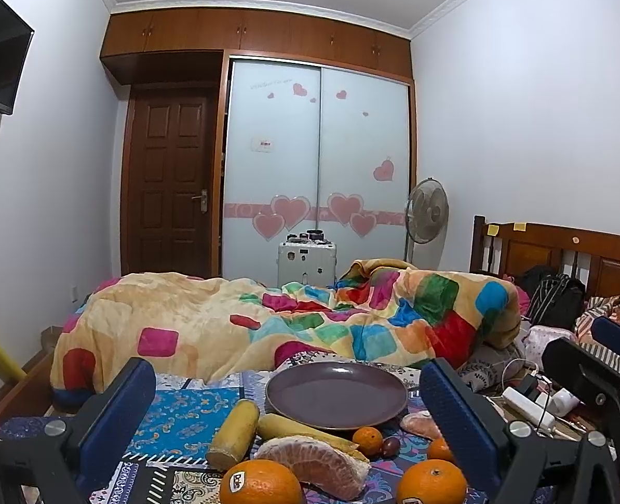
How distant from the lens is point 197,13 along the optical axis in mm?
1847

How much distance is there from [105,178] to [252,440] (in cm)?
268.0

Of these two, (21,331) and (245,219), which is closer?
(21,331)

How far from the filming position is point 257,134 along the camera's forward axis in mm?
2151

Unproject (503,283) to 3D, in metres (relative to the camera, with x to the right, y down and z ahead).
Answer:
(0.527, 0.077, 0.751)

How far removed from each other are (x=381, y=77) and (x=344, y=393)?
2.53 meters

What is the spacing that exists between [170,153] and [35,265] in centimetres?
160.5

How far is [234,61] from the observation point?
203.3cm

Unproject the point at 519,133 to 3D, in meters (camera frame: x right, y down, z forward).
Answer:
(1.141, -0.652, 1.371)

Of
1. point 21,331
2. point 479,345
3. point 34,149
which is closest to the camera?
point 479,345

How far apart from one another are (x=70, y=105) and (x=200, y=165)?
128.4 cm

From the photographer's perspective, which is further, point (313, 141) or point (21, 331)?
point (313, 141)

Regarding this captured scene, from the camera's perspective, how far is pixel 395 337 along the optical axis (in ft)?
2.48

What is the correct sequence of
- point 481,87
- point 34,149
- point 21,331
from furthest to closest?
point 481,87 > point 34,149 > point 21,331

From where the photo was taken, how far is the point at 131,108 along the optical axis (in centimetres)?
237.0

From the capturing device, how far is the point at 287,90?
215.5 cm

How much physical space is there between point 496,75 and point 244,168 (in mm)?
1795

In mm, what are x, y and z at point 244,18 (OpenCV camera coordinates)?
(-462, -1815, 1948)

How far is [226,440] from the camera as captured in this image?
26.9 centimetres

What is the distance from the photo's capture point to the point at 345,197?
7.668 feet

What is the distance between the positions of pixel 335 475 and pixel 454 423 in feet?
0.69

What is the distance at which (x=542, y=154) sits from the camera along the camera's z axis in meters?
1.24

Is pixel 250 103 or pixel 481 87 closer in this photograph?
pixel 481 87
